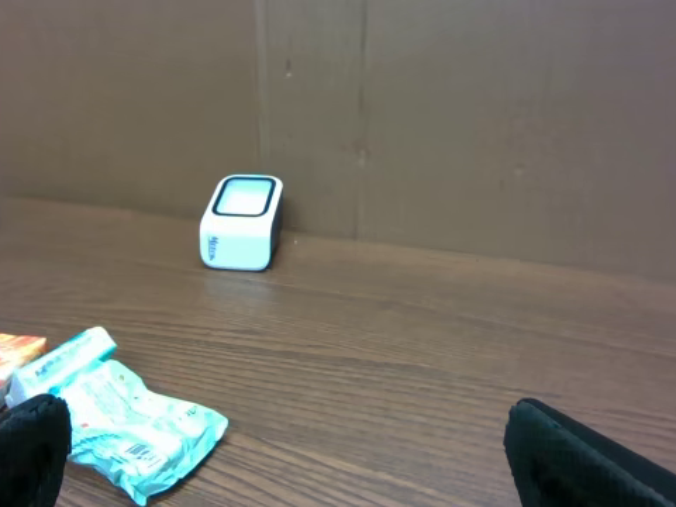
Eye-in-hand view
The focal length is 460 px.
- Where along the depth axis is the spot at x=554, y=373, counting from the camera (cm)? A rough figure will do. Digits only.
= 41
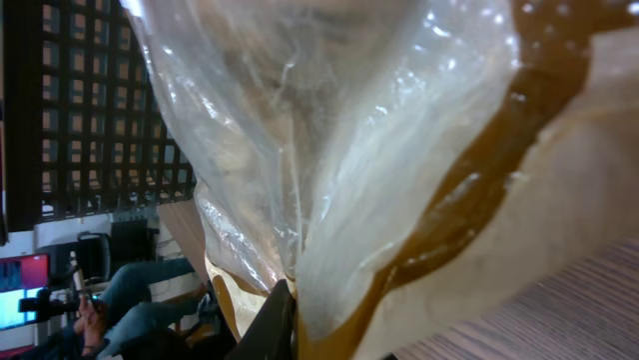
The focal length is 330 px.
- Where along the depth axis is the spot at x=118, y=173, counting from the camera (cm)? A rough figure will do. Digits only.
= 43
